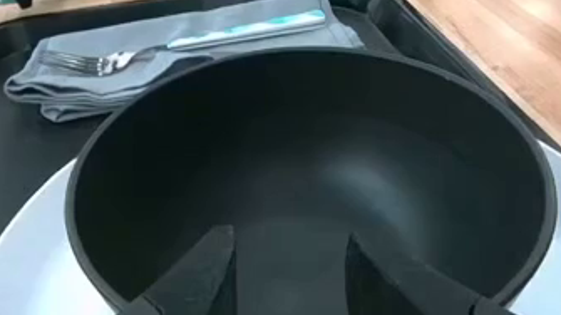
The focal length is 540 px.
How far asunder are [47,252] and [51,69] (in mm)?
179

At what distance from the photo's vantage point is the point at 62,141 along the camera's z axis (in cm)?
33.7

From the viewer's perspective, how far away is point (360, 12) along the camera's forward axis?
1.484 feet

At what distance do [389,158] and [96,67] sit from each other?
0.717 feet

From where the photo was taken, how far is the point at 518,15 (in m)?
0.43

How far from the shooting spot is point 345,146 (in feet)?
0.79

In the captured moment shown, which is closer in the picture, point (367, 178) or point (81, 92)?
point (367, 178)

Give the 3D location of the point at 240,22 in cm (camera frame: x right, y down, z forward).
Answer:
(-3.2, -10.3, 41.4)

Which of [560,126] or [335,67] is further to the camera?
[560,126]

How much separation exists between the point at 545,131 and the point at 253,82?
0.18 m

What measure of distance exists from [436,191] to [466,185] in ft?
0.05

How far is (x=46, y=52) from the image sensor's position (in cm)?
38.3

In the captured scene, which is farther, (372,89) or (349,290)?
(372,89)

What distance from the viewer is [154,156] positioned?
0.705 ft

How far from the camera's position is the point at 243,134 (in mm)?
242

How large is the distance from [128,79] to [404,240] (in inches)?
8.18

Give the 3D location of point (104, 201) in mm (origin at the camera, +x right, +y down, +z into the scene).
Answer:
(-60, 15, 179)

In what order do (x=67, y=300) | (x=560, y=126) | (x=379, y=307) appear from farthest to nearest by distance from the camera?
(x=560, y=126), (x=67, y=300), (x=379, y=307)

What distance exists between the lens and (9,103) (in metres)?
0.38

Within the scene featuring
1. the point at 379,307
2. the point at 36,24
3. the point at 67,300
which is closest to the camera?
the point at 379,307

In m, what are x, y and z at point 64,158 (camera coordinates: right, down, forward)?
(-0.133, 0.001, 0.324)

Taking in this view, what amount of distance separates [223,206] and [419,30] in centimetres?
22.4

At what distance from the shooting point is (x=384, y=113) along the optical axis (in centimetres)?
23.1
